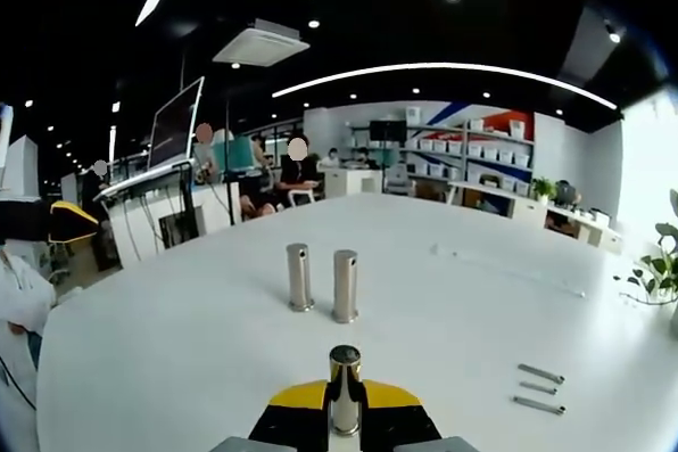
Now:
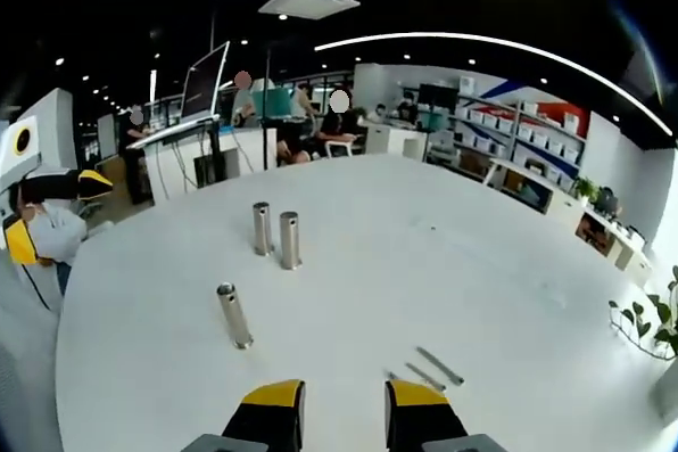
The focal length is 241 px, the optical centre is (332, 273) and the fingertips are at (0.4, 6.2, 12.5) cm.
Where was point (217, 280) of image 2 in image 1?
[261, 342]
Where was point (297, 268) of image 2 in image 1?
[354, 320]
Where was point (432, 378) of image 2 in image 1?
[544, 388]
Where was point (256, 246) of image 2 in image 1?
[291, 300]
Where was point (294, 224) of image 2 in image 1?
[353, 265]
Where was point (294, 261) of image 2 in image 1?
[350, 312]
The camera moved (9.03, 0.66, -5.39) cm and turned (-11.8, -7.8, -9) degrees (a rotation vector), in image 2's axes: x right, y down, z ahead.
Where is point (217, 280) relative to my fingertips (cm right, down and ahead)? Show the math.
In image 1: (261, 342)
Lens distortion: small
Corrected for the turn = (261, 342) rotated by (11.8, 7.8, 9) degrees = (292, 281)
Shift in x = 292 - 217 = 75 px
Pixels from centre = 292 - 332 = -40 px
Depth = (focal length * move right - pixels from centre * move ahead) / shift = (241 * 9.03 - (-40) * (-5.39)) / 75 = (2176.23 - 215.6) / 75 = 1960.63 / 75 = 26.1 cm
Right of the camera: about -13.5 cm
Down from the camera: about 0.8 cm
From the fingertips = (right, down, depth) - fingertips = (-13.5, 0.8, 26.1) - (0.4, 6.2, 12.5) = (-13.9, -5.4, 13.6) cm
If I closed now, would that point be between the fingertips? no
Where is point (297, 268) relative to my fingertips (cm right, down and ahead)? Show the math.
In image 1: (354, 320)
Lens distortion: small
Corrected for the turn = (354, 320) rotated by (11.8, 7.8, 9) degrees = (383, 276)
Shift in x = 383 - 297 = 86 px
Pixels from centre = 383 - 332 = 51 px
Depth = (focal length * move right - pixels from centre * move ahead) / shift = (241 * 9.03 - 51 * (-5.39)) / 86 = (2176.23 - (-274.89)) / 86 = 2451.12 / 86 = 28.5 cm
Right of the camera = (x - centre x) * depth / focal length = (297 - 332) * 28.5 / 241 = -4.1 cm
Down from the camera = (y - centre y) * depth / focal length = (268 - 273) * 28.5 / 241 = -0.6 cm
From the fingertips = (right, down, depth) - fingertips = (-4.1, -0.6, 28.5) - (0.4, 6.2, 12.5) = (-4.5, -6.8, 16.0) cm
If I closed now, would that point be between the fingertips? no
